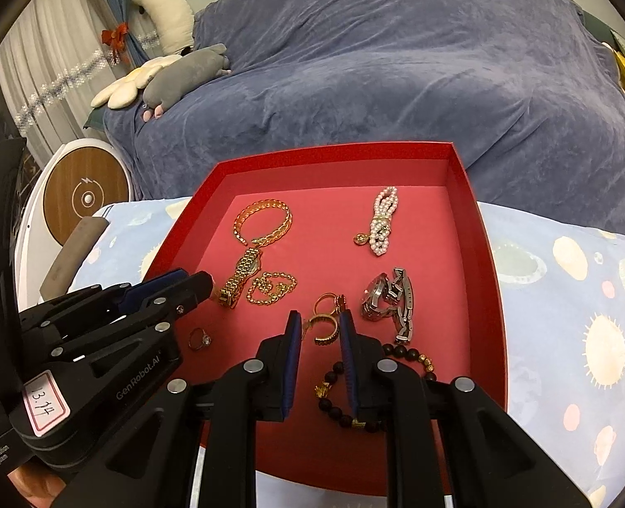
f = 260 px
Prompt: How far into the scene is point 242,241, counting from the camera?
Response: 23.3 cm

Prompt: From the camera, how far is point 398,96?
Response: 48.2 cm

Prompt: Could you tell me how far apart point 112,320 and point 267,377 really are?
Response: 11.2 cm

